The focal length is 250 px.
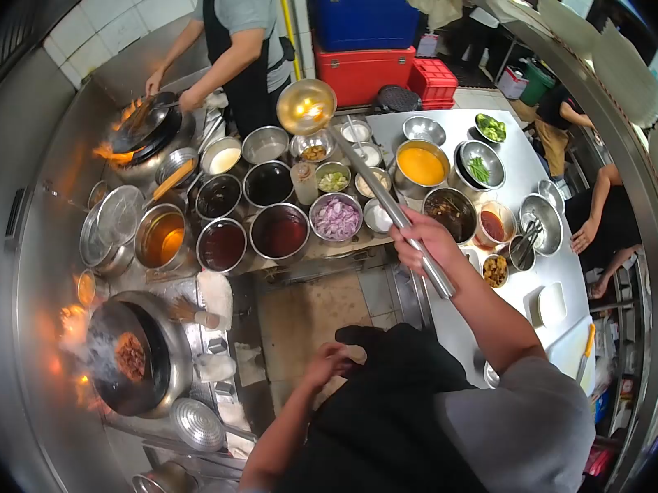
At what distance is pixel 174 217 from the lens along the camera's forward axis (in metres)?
1.16

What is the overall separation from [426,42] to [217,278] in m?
3.13

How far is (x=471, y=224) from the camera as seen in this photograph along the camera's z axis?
689 millimetres

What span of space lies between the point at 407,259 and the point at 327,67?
1.57 m

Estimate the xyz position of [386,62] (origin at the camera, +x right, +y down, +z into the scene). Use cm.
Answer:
(40.7, -127.8, 138.2)

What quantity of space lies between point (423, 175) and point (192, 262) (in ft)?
2.88

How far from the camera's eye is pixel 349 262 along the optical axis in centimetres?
132.0

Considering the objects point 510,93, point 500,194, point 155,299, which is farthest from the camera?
point 510,93

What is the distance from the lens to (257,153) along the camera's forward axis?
935 millimetres

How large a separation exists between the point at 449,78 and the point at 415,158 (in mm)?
1369

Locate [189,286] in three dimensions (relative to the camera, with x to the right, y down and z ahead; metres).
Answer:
(-0.552, 0.159, 0.886)

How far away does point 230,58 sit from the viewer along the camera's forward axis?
57.1cm

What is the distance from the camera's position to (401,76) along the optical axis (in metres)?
1.54

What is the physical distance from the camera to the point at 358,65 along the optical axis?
4.583ft

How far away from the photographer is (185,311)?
0.83 metres

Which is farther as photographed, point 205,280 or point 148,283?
point 148,283

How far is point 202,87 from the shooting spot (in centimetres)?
62.6

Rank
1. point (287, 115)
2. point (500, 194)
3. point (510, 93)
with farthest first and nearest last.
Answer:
1. point (510, 93)
2. point (500, 194)
3. point (287, 115)

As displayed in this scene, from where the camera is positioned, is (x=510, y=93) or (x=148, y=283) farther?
(x=510, y=93)

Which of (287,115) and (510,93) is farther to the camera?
(510,93)

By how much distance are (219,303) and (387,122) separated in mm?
871

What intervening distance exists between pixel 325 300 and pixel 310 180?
101.5 cm

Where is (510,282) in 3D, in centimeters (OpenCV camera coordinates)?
(59.2, 11.9, 66.7)
